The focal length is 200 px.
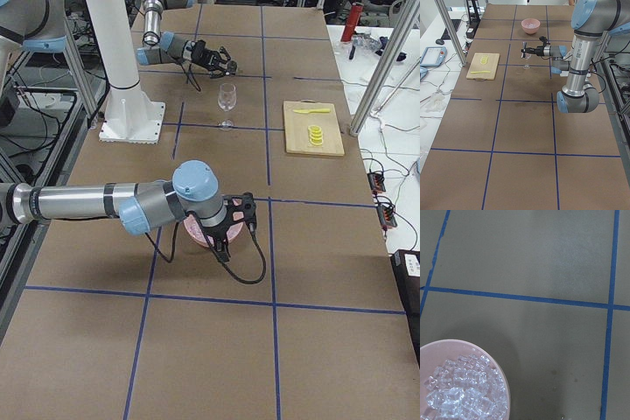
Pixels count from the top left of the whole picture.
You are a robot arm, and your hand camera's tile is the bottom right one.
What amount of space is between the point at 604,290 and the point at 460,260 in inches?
12.92

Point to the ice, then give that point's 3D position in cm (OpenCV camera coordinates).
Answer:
[465,395], at (-10.4, 14.1, 36.2)

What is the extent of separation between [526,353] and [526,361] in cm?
1.4

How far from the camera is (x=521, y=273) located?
0.445m

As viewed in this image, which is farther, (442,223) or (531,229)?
(442,223)

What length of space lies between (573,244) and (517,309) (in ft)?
0.627

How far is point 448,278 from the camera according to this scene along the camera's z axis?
1.554 ft

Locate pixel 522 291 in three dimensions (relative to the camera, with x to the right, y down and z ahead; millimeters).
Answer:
(-5, -50, 436)

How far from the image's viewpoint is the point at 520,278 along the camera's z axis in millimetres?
443

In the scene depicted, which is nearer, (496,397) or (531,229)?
(496,397)

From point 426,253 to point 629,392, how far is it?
533mm

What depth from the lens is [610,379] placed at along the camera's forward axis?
36.6cm

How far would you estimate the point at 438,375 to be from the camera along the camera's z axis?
38.9 cm

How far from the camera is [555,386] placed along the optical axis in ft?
1.249

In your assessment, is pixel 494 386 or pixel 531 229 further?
pixel 531 229

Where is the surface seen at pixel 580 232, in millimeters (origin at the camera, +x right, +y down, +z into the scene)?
(123, -184, 443)

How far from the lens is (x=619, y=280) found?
404mm

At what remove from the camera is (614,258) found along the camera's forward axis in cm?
41.6
